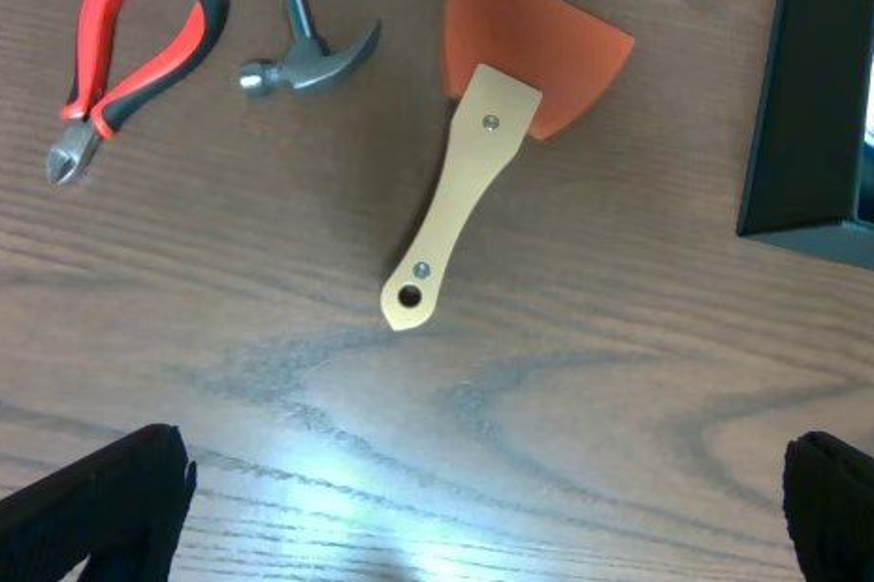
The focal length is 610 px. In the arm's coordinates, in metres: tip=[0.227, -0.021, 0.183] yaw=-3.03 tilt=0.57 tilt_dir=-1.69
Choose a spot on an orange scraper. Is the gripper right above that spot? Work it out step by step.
Orange scraper: at (532, 55)
Spot straight below the gripper: (427, 360)
Offset right in the image ~ 0.048 m
Offset up in the image ~ 0.147 m
Image right, in the arm's axes = (cos(yaw), sin(yaw)) = (cos(-3.03), sin(-3.03)) = (-0.994, -0.111)
Image up, in the arm's axes = (-sin(yaw), cos(yaw)) = (0.111, -0.994)
Move = offset right * image right + offset up * image up = 0.048 * (-0.994, -0.111) + 0.147 * (0.111, -0.994) = (-0.031, -0.151) m
Target = tip + move = (0.227, -0.021) + (-0.031, -0.151) = (0.196, -0.172) m
Distance to move = sqrt((-0.031)**2 + (-0.151)**2) = 0.154 m
Lined up (within 0.02 m)? 0.154 >= 0.02, so no
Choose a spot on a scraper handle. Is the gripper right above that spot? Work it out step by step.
Scraper handle: at (494, 115)
Spot straight below the gripper: (427, 360)
Offset right in the image ~ 0.029 m
Offset up in the image ~ 0.113 m
Image right, in the arm's axes = (cos(yaw), sin(yaw)) = (cos(-3.03), sin(-3.03)) = (-0.994, -0.111)
Image up, in the arm's axes = (-sin(yaw), cos(yaw)) = (0.111, -0.994)
Move = offset right * image right + offset up * image up = 0.029 * (-0.994, -0.111) + 0.113 * (0.111, -0.994) = (-0.016, -0.116) m
Target = tip + move = (0.227, -0.021) + (-0.016, -0.116) = (0.211, -0.137) m
Distance to move = sqrt((-0.016)**2 + (-0.116)**2) = 0.117 m
Lined up (within 0.02 m)? 0.117 >= 0.02, so no
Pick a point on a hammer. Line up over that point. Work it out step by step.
Hammer: at (309, 68)
Spot straight below the gripper: (427, 360)
Offset right in the image ~ -0.056 m
Offset up in the image ~ 0.133 m
Image right, in the arm's axes = (cos(yaw), sin(yaw)) = (cos(-3.03), sin(-3.03)) = (-0.994, -0.111)
Image up, in the arm's axes = (-sin(yaw), cos(yaw)) = (0.111, -0.994)
Move = offset right * image right + offset up * image up = -0.056 * (-0.994, -0.111) + 0.133 * (0.111, -0.994) = (0.070, -0.126) m
Target = tip + move = (0.227, -0.021) + (0.070, -0.126) = (0.297, -0.147) m
Distance to move = sqrt(0.070**2 + (-0.126)**2) = 0.144 m
Already lined up (within 0.02 m)? 0.144 >= 0.02, so no
